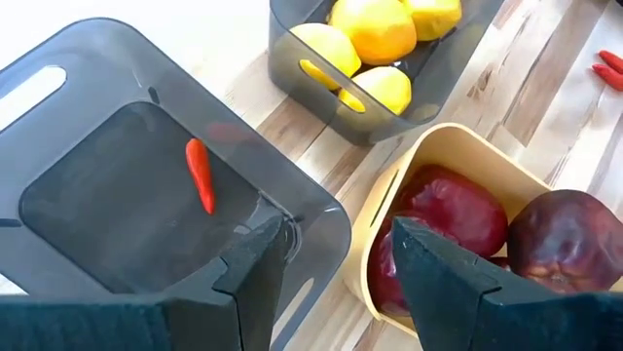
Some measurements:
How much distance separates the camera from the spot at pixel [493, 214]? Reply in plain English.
Around 0.233 metres.
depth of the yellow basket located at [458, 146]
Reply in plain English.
0.235 metres or so.
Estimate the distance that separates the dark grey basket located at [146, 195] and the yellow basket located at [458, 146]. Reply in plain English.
Best guess: 0.235 metres.
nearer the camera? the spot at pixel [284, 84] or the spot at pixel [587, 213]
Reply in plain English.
That would be the spot at pixel [587, 213].
